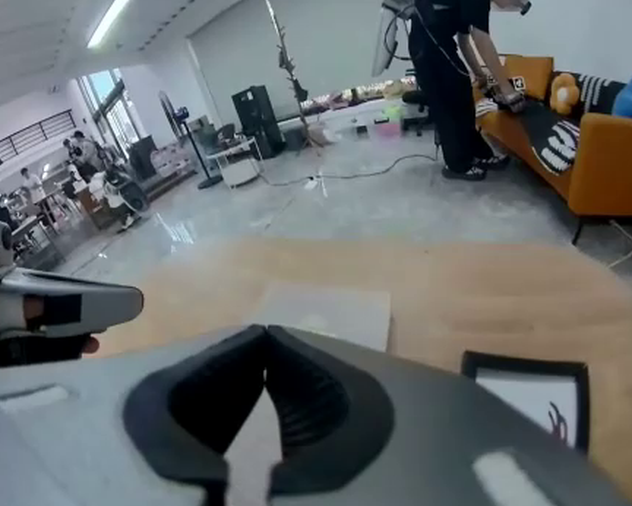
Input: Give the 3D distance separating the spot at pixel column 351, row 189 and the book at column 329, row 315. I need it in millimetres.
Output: My estimate is 1561 millimetres.
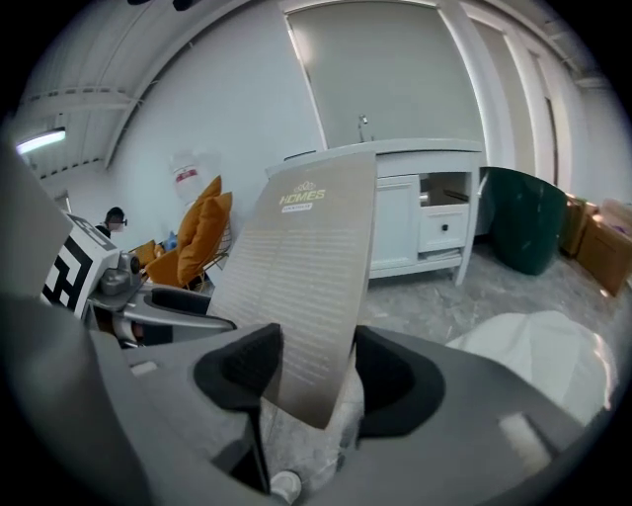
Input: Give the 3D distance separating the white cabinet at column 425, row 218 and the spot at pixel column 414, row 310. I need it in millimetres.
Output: My estimate is 436 millimetres.
